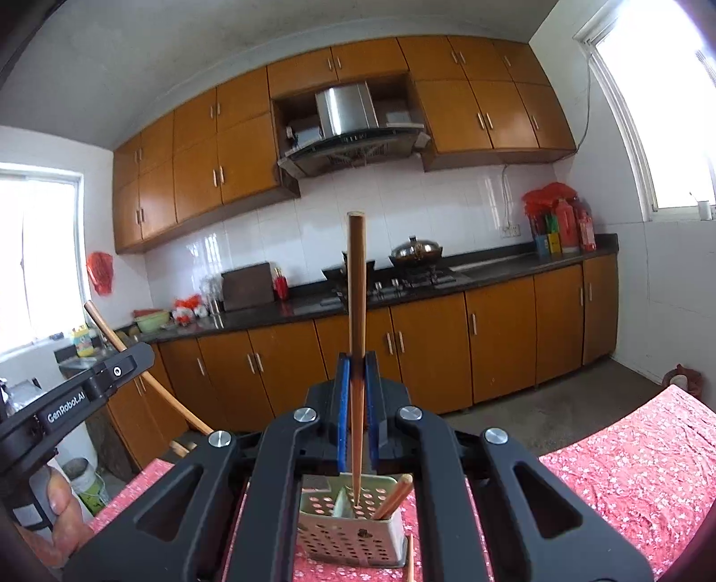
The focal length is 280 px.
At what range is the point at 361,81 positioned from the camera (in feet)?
4.582

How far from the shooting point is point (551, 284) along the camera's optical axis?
1240 mm

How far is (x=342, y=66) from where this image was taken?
134.0 centimetres

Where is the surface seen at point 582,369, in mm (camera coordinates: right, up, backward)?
(1515, -529, -1347)

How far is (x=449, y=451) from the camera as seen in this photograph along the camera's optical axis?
60 millimetres

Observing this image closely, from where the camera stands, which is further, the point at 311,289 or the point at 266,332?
the point at 311,289

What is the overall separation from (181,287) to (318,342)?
4.901 ft

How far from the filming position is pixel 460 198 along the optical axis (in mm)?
1768

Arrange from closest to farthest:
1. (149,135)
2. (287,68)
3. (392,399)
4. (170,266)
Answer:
(392,399) → (287,68) → (149,135) → (170,266)

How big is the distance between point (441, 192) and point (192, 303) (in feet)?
6.754

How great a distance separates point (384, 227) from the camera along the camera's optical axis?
72.19 inches

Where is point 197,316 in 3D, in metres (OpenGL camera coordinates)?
(-1.259, -0.202, -1.914)

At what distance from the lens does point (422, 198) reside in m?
1.790

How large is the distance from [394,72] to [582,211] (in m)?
1.488

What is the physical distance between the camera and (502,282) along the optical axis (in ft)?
4.160

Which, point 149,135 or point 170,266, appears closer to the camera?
point 149,135

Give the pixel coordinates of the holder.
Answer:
[365, 543]

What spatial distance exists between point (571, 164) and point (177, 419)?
11.062 feet
